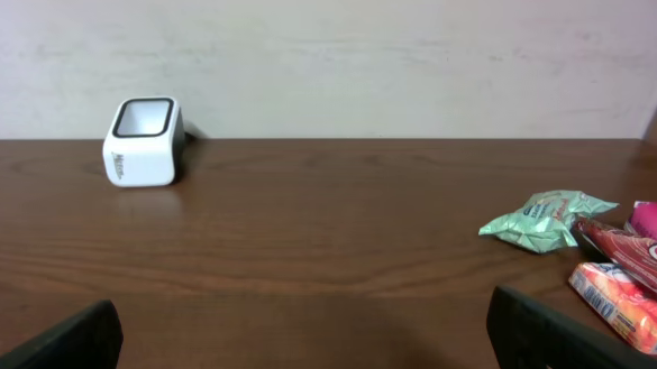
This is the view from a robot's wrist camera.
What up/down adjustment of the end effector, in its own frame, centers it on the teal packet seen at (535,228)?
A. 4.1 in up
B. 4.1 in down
B.
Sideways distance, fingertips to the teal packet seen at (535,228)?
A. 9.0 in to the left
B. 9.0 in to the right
B.
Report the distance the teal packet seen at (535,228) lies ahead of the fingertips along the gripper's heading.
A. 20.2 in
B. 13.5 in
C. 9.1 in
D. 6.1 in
C.
